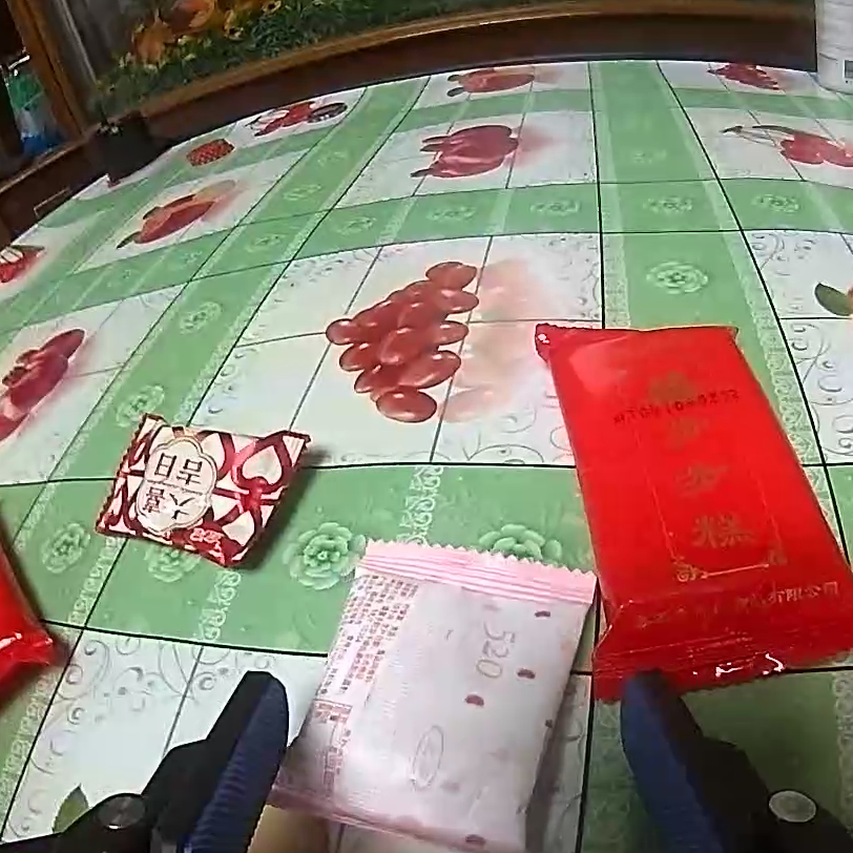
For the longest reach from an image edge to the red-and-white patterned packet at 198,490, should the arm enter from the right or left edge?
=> right
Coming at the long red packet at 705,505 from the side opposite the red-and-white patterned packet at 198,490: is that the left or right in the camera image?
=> right
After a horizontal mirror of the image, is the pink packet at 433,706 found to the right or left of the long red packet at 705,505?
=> right
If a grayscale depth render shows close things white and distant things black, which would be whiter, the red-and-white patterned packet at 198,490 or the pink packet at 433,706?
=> the pink packet
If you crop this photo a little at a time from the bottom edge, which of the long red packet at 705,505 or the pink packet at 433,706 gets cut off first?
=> the pink packet
